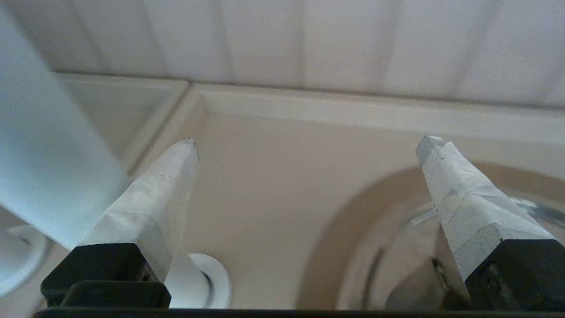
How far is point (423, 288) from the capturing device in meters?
0.20

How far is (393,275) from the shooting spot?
209mm

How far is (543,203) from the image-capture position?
0.24m

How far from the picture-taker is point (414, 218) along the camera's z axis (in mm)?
241

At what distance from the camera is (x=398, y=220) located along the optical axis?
0.24 metres

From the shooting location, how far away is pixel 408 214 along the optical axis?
24.1 centimetres

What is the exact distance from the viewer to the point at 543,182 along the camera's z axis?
0.26m

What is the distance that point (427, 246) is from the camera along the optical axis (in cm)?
22.5
